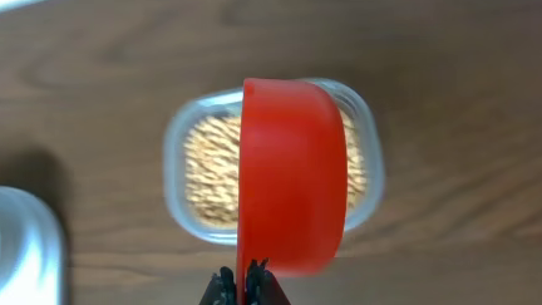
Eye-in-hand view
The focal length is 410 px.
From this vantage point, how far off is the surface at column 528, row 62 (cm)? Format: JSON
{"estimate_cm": 37.9}
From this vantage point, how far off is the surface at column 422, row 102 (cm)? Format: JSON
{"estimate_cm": 38.1}
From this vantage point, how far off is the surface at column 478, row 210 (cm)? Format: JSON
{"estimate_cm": 35.0}
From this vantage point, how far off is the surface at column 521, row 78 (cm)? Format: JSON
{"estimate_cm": 37.6}
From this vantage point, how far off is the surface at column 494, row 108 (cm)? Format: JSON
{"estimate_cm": 37.2}
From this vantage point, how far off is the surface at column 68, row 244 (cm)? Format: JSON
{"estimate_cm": 38.5}
